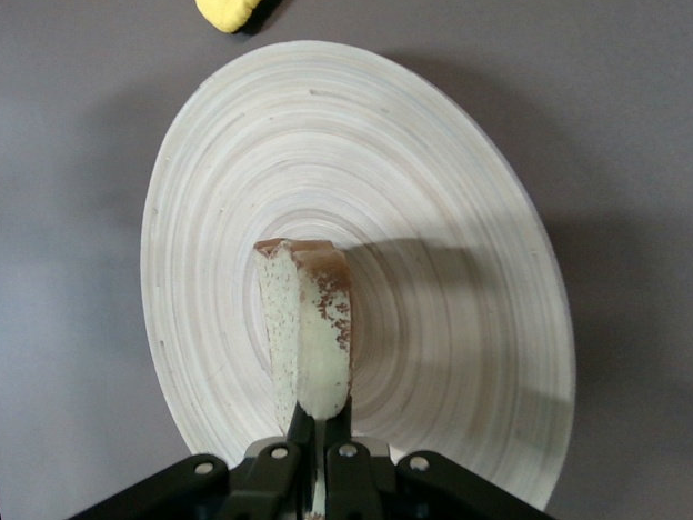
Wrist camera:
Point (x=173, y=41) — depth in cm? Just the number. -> 32.9
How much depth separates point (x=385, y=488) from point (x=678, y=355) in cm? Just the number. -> 5.6
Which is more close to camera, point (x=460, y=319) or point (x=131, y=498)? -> point (x=131, y=498)
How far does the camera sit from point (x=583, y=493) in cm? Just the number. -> 19.4
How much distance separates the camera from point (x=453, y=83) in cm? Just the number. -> 20.2
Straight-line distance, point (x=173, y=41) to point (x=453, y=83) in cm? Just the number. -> 23.8
